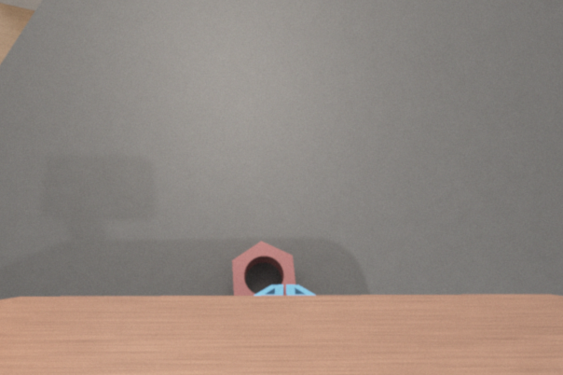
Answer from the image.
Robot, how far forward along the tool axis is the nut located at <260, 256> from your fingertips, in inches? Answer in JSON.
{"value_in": 0.6}
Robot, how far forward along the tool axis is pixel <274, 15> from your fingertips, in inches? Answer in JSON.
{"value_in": 4.3}
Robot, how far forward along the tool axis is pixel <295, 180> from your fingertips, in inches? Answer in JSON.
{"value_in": 1.9}
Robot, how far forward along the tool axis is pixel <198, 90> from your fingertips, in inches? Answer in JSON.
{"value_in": 2.9}
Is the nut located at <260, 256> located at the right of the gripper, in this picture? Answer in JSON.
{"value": false}
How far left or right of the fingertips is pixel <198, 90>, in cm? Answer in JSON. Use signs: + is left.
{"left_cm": 4.8}
